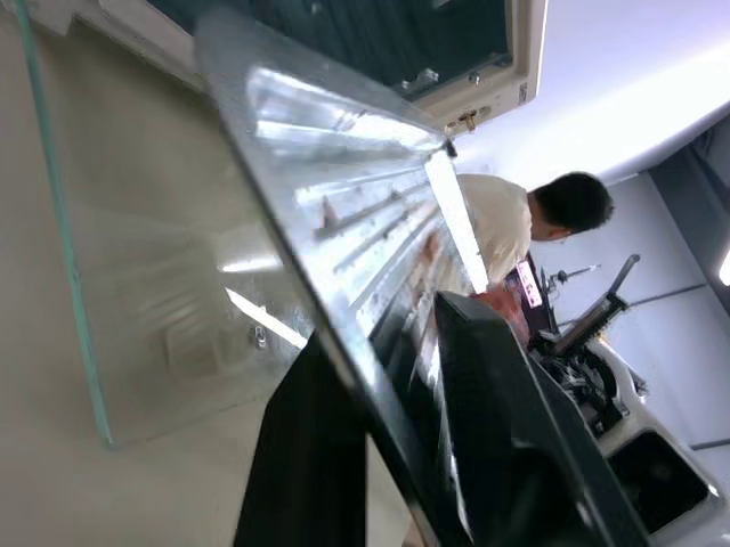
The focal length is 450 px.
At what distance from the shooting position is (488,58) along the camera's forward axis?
314 millimetres

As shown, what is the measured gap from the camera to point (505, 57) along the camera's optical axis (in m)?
0.309

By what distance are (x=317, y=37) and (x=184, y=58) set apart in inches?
7.15

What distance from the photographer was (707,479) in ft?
0.619

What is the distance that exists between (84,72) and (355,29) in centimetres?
24.3

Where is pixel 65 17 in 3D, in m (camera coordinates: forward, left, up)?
(0.163, 0.110, 0.095)

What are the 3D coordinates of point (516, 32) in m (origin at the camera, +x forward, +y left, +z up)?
(0.304, -0.103, 0.166)

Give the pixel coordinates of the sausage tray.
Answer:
[341,215]

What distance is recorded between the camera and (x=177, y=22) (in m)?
0.195

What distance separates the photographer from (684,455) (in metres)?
0.190

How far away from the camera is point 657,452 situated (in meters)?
0.195

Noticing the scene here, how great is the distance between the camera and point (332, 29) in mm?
358

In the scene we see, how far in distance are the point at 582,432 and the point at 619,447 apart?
0.566 ft

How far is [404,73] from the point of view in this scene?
0.340m

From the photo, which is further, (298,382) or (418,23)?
(418,23)

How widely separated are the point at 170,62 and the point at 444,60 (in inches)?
7.92
